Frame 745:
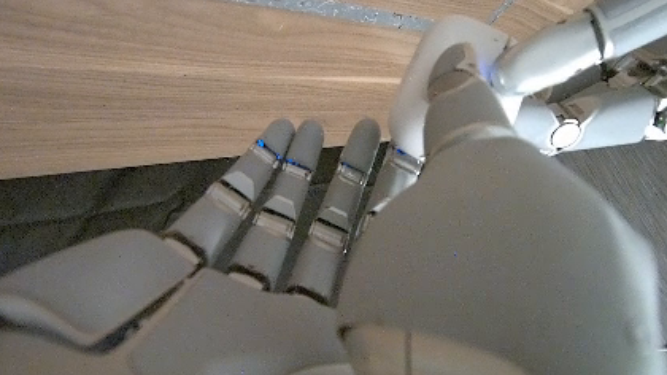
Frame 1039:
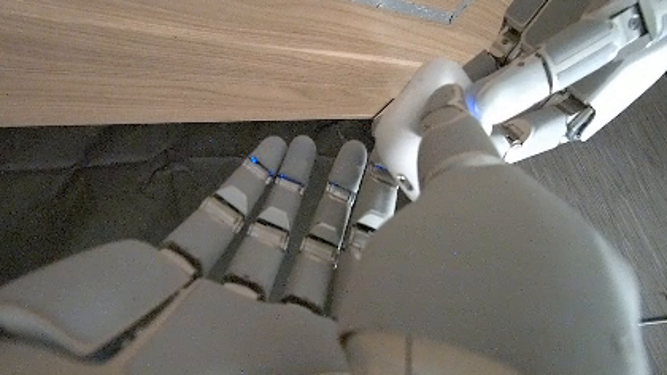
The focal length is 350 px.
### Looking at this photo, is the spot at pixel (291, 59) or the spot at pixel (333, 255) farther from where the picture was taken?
The spot at pixel (291, 59).

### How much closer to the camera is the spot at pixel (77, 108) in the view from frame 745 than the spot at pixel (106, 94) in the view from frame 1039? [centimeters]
8.4cm.

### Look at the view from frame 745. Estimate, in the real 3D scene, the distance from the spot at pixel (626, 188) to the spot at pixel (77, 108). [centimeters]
178.9cm.

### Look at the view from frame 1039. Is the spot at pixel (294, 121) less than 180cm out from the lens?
Yes.

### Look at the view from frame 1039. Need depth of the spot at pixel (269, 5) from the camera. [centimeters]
42.7cm.

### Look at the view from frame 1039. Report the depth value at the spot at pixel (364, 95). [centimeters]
72.5cm.

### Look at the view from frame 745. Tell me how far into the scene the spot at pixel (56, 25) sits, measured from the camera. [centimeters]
28.4cm.

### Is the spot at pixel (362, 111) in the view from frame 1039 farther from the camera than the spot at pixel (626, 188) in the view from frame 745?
No.

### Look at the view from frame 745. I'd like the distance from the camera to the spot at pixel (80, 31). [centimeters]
29.7cm.

